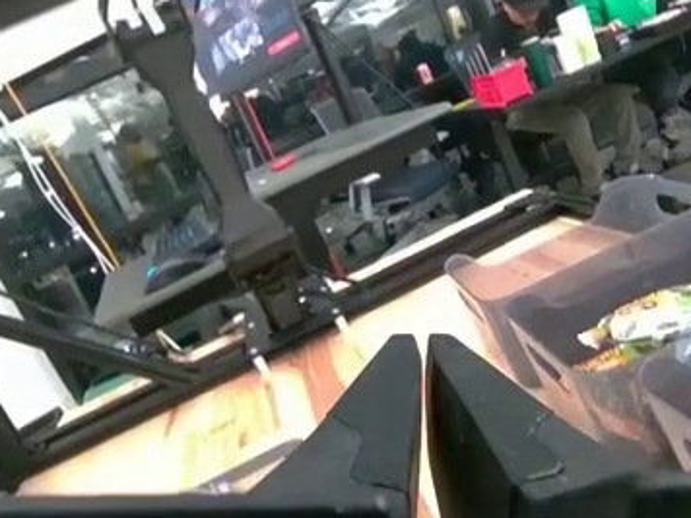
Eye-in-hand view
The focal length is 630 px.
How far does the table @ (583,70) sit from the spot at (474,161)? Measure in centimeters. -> 97.1
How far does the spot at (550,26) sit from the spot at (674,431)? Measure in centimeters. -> 275.2
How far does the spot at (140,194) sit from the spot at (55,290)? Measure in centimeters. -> 74.9
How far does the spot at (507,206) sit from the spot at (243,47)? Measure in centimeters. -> 77.8
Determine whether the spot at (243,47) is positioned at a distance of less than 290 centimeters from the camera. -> Yep.
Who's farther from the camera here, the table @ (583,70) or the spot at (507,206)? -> table @ (583,70)
